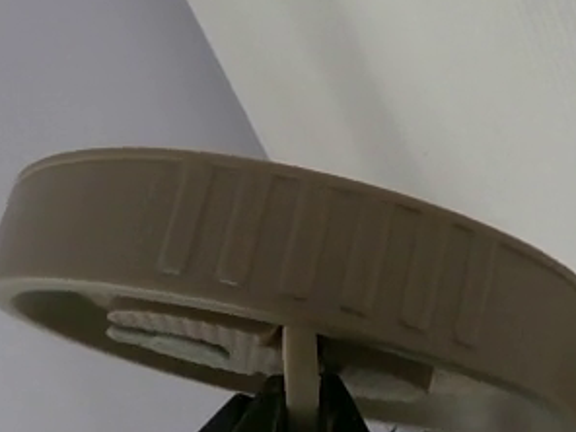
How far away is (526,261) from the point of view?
0.369 feet

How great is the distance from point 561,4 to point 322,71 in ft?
0.808

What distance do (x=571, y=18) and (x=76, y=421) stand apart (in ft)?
2.109

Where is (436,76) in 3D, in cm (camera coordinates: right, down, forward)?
(7.9, -7.2, 40.3)

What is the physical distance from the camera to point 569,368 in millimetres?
119

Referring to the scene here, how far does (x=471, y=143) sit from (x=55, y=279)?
32.5 centimetres

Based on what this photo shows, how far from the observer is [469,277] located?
0.108 meters

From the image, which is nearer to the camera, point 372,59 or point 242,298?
point 242,298

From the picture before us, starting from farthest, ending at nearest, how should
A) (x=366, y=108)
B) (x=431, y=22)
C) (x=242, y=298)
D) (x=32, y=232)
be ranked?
1. (x=366, y=108)
2. (x=431, y=22)
3. (x=32, y=232)
4. (x=242, y=298)

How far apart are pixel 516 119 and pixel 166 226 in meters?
0.286

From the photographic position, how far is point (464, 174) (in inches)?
17.05

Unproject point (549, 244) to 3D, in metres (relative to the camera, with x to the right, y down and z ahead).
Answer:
(0.137, 0.015, 0.393)

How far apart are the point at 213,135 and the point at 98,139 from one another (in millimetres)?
113

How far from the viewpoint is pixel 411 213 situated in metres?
0.107

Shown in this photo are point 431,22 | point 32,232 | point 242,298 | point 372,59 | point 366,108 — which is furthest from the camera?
point 366,108

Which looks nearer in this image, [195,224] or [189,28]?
[195,224]

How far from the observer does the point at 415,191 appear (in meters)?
0.501

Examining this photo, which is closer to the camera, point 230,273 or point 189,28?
point 230,273

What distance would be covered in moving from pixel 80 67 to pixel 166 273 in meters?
0.664

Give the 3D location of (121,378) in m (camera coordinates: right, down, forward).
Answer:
(-0.171, 0.168, 0.783)

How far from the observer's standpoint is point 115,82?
74.3cm

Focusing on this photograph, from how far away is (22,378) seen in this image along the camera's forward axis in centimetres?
74.7

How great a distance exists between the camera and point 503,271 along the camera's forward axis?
111 millimetres
